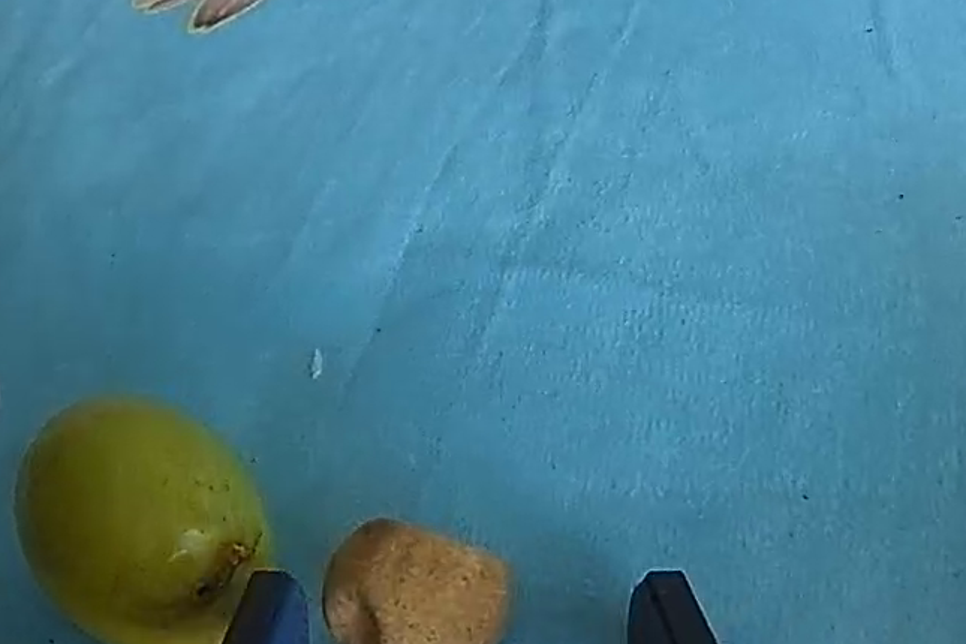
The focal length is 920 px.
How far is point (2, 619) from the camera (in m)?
0.147
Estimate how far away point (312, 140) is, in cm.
21.2
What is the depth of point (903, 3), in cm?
19.8
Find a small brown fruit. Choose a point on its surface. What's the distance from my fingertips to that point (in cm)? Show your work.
Where the fingertips would meet: pixel (465, 613), depth ≈ 12.9 cm
Small brown fruit: pixel (415, 598), depth ≈ 11.8 cm
Forward = object depth - fingertip depth = 11.8 - 12.9 = -1.1 cm
Right of the fingertips ≈ -0.7 cm
Down from the fingertips ≈ -0.5 cm
Distance = √(forward² + right² + down²) = √((-1.1)² + (-0.7)² + (-0.5)²) = 1.4 cm
